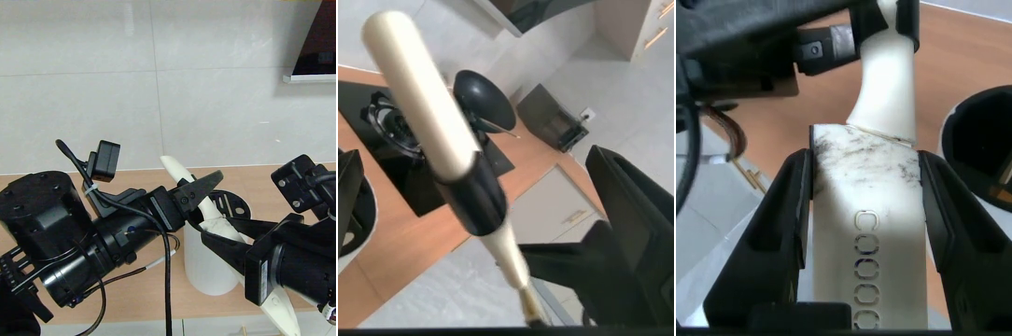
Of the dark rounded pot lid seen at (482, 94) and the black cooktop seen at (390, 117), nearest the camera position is the black cooktop.
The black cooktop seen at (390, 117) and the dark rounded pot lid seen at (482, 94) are 47.8 cm apart.
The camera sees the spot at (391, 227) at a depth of 56.6 cm.
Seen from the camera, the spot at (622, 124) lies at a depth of 221.7 cm.
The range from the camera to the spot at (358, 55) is 83.7 cm.
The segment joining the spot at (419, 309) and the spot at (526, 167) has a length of 85.0 cm.
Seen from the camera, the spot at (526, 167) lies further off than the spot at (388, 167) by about 77.2 cm.
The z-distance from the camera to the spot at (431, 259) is 59.8 cm.
